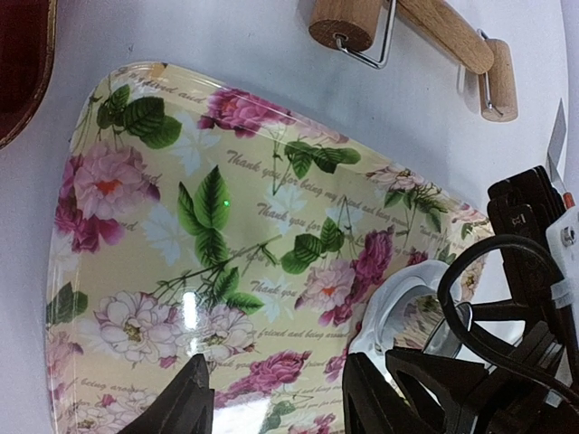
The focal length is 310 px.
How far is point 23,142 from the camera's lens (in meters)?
0.084

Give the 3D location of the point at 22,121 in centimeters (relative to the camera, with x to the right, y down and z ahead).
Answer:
(-8.0, -2.8, 6.9)

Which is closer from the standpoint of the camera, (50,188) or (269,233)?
(50,188)

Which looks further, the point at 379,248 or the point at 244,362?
the point at 379,248

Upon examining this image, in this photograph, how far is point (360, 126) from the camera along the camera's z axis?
153 millimetres

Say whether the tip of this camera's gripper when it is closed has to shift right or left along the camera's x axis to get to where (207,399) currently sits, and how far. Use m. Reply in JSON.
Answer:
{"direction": "left", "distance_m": 0.023}

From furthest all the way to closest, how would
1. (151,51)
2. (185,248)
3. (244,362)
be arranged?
1. (244,362)
2. (185,248)
3. (151,51)

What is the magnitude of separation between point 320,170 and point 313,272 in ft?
0.167

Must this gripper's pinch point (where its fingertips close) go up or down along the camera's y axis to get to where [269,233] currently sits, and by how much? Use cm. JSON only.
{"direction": "up", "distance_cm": 4.2}

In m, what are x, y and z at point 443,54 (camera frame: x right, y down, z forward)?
(0.113, -0.110, 0.176)

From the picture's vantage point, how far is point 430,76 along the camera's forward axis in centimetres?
17.3

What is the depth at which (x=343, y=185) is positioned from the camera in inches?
5.98

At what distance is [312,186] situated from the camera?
0.471 feet

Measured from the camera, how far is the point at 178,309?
0.124 meters

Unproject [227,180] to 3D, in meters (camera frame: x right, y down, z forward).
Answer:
(-0.022, -0.013, 0.124)

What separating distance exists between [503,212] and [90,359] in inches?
7.22

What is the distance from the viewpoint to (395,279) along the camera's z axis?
17.6 cm

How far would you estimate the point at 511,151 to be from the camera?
0.252 metres

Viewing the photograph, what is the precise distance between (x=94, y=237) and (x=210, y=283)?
0.053m

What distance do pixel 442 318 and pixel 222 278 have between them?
0.126 metres

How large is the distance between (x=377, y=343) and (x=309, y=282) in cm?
7.4

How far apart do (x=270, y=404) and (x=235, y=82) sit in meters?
0.176

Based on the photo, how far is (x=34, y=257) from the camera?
9.3cm

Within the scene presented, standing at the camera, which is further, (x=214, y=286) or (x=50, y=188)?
(x=214, y=286)

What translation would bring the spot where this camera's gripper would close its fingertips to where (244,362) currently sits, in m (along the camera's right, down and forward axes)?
(-0.019, 0.026, 0.052)

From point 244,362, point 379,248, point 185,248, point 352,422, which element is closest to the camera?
point 352,422

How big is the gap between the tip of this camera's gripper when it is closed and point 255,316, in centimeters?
5.1
